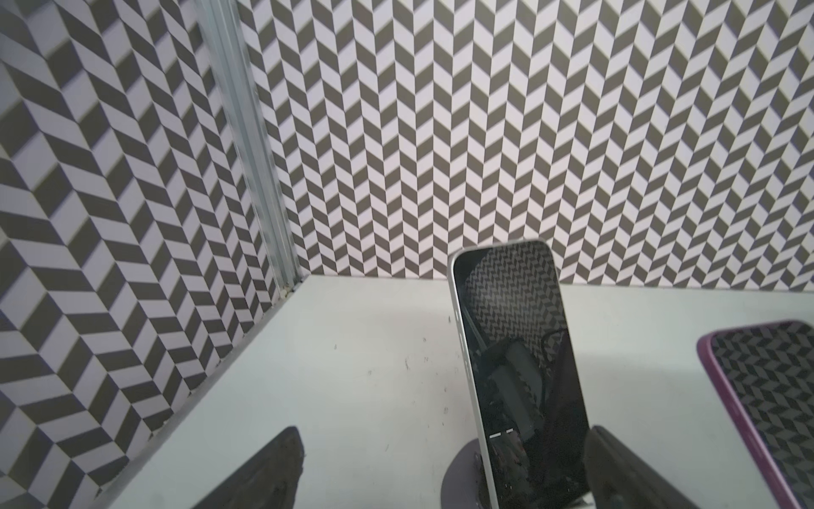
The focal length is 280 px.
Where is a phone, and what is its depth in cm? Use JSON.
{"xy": [504, 287], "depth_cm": 17.1}
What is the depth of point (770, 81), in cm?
36.4
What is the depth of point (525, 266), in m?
0.17
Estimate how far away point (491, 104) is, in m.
0.39
